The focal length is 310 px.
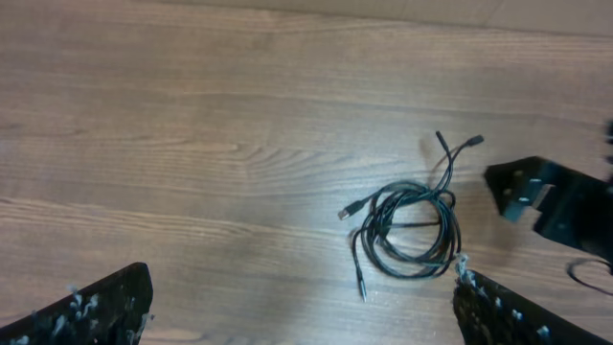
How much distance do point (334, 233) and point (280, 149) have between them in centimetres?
15.8

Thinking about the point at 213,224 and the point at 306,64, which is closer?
the point at 213,224

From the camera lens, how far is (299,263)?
46.5 centimetres

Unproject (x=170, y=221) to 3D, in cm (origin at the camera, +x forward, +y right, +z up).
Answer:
(47.8, -21.1, -7.5)

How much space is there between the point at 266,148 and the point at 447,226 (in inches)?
12.07

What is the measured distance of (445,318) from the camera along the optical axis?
0.45 meters

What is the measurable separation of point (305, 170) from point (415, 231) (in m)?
0.19

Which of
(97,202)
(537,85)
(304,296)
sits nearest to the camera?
(304,296)

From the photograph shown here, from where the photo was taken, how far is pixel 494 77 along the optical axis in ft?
1.73

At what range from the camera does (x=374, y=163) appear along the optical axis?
49.7 cm

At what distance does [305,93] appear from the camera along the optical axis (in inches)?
20.59

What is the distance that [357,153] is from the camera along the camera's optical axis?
500mm

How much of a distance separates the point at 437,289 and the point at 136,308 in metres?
0.46

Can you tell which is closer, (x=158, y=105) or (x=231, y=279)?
(x=231, y=279)

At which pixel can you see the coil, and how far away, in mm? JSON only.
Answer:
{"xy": [412, 230], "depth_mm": 474}

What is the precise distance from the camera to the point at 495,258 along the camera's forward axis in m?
0.47

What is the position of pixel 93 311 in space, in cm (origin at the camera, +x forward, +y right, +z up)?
(7.0, -4.9, -3.2)

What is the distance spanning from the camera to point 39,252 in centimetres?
47.0
